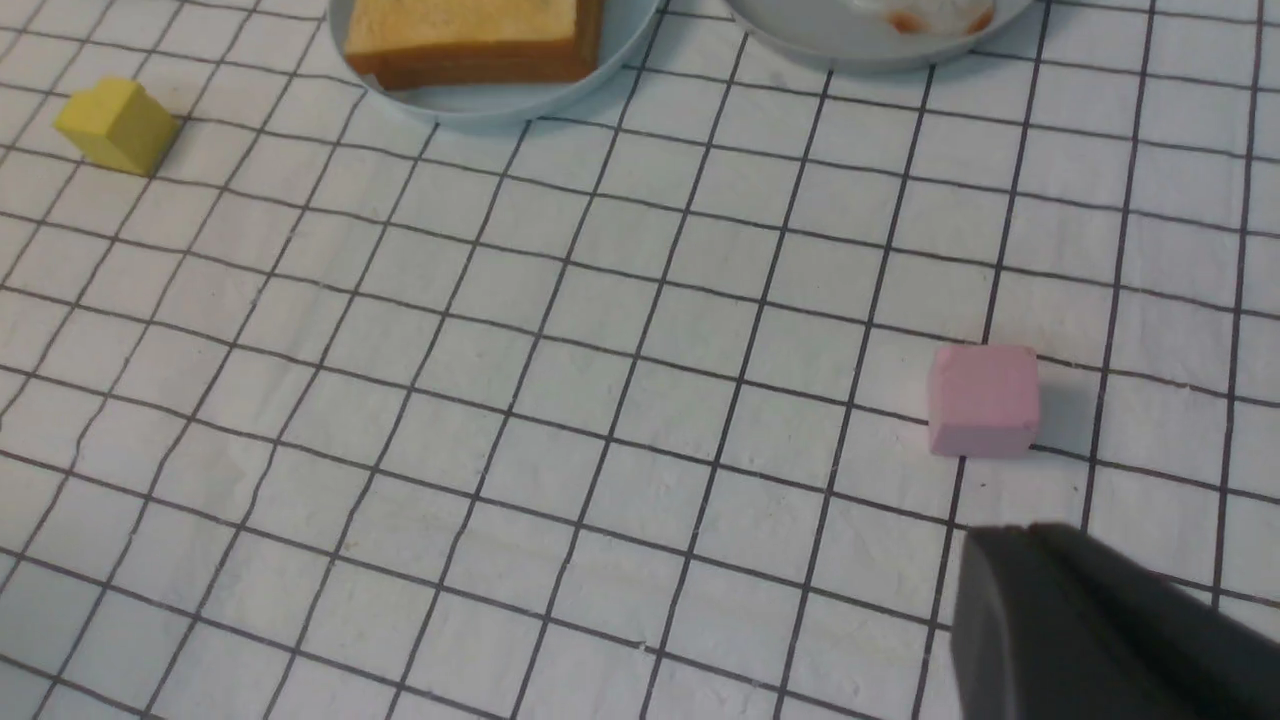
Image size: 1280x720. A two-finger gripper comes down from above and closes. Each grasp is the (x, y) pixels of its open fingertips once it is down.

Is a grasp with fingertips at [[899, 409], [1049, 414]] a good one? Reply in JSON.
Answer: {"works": true}

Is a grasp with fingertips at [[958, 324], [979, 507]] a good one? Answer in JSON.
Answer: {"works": true}

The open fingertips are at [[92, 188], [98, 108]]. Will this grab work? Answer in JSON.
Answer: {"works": true}

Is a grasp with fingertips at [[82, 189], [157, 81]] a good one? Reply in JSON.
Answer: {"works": true}

